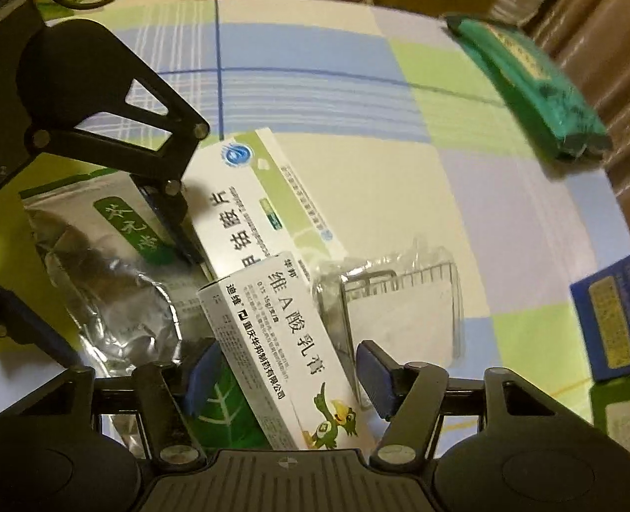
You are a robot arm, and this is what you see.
what's the real distance the point at column 203, row 32 to the white ointment box located at column 283, row 356
Round it. Spell it out. -> Twenty-eight centimetres.
Depth check: which is nearer the camera, the white ointment box located at column 283, row 356 or the point at column 203, row 32? -> The white ointment box located at column 283, row 356.
Find the distance between the point at column 140, row 312 and the camera. Round it. Spell it out. -> Seventeen centimetres.
